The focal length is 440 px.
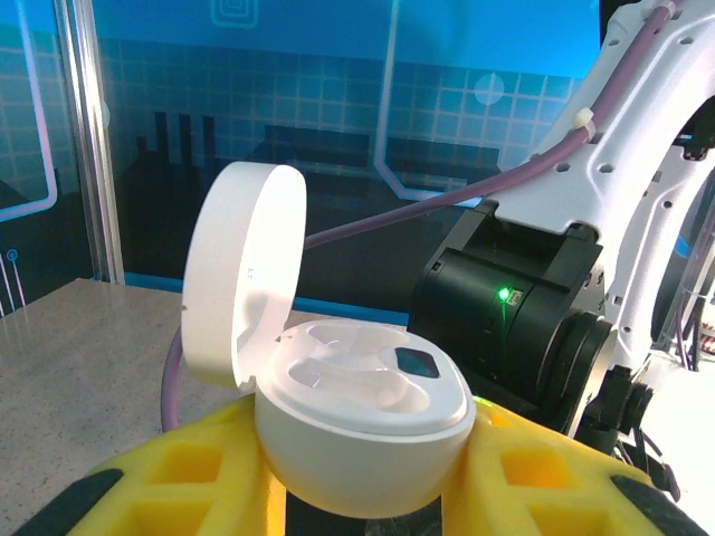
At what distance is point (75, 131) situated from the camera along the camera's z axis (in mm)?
724

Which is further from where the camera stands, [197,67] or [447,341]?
[197,67]

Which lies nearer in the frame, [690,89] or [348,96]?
[690,89]

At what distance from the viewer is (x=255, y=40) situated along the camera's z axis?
66.4 cm

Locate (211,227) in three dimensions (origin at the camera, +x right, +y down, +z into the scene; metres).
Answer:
(-0.024, -0.007, 0.073)

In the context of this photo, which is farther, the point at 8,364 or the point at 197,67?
the point at 197,67

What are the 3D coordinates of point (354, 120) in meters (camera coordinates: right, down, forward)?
(-0.004, -0.232, 0.684)

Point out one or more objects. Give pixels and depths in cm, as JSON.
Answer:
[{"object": "case", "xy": [363, 430], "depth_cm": 6.2}]

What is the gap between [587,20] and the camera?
591mm

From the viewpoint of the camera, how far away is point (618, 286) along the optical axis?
366mm

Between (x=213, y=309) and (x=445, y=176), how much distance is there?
2.163ft

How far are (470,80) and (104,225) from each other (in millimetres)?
674

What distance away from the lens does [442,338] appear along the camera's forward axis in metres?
0.198

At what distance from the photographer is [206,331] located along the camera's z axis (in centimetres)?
7.3

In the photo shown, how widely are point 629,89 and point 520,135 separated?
1.534 feet

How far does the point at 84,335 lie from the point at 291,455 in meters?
0.673

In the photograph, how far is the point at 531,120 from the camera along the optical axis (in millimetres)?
647

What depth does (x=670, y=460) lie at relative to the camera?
48.6 centimetres
